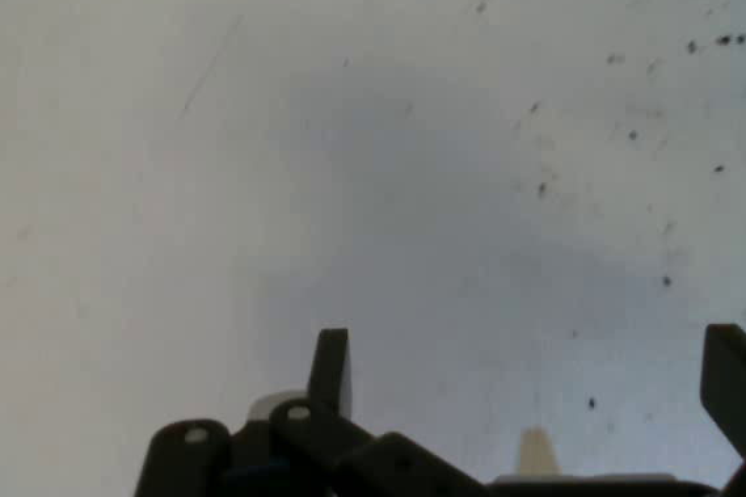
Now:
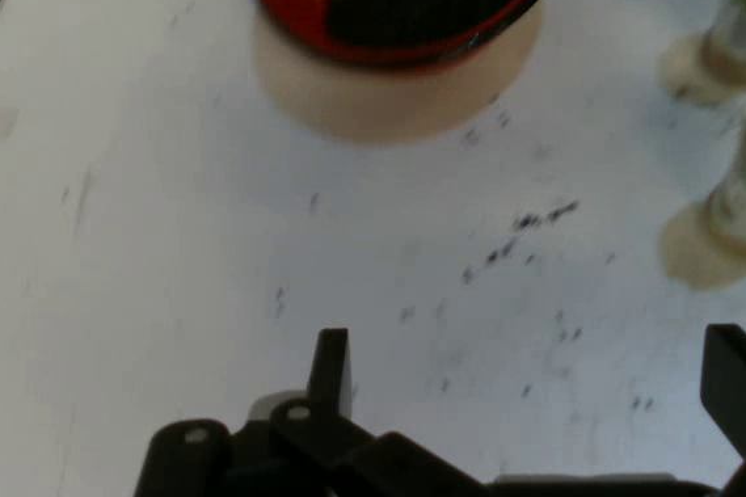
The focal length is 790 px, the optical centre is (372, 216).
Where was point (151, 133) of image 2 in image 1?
out of view
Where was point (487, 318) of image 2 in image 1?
[691, 92]
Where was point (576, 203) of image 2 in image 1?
out of view
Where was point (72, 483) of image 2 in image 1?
[211, 92]
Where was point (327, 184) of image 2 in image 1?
out of view
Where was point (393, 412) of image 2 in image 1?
[562, 143]
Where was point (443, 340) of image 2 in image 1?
[638, 97]
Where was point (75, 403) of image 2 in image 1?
[236, 25]
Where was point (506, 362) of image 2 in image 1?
[699, 138]
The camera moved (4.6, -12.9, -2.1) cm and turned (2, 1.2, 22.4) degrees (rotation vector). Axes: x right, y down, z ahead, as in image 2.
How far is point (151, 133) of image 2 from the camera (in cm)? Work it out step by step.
In image 1: out of view, so can't triangulate
Depth ≈ 42.8 cm
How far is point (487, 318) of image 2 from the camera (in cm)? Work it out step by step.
In image 1: (691, 92)
Lens distortion: small
With the camera's turn undone = (691, 92) rotated by (-2, -1.2, -22.4) degrees = (605, 13)
Shift in y = 13 - 318 = -305 px
Pixels from centre = 13 - 216 = -203 px
Depth = (focal length × move down - pixels from centre × move ahead) / shift = (790 × (-12.9) - (-203) × (-2.1)) / (-305) = (-10191 - 426.3) / (-305) = -10617.3 / (-305) = 34.8 cm
